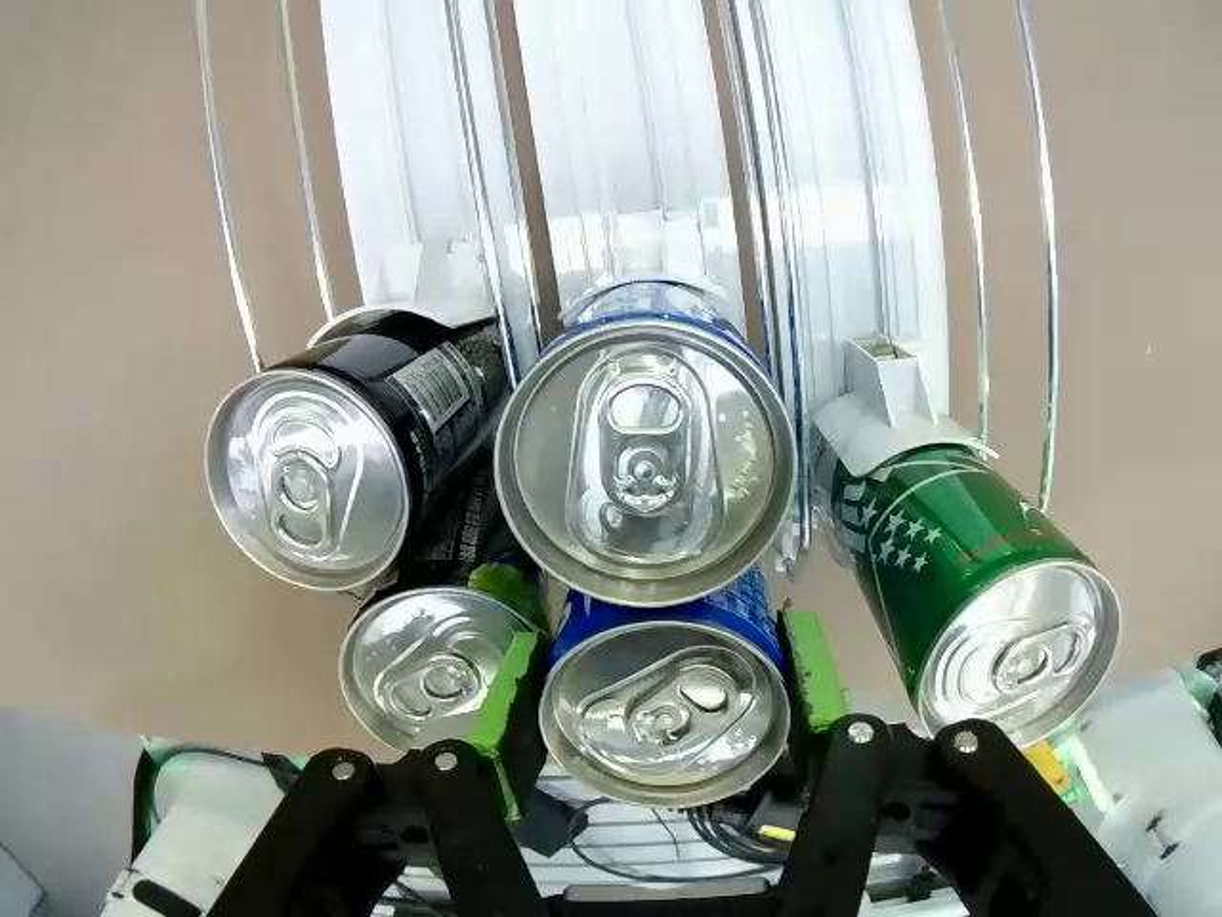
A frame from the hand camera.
**I'm about to grab the second-row blue can near (663, 711). How wide is it, in centimetres?**
4.8

**I'd like to know the distance between the second-row blue can near (663, 711) and the green can near (999, 619). Use centimetres.**
7.0

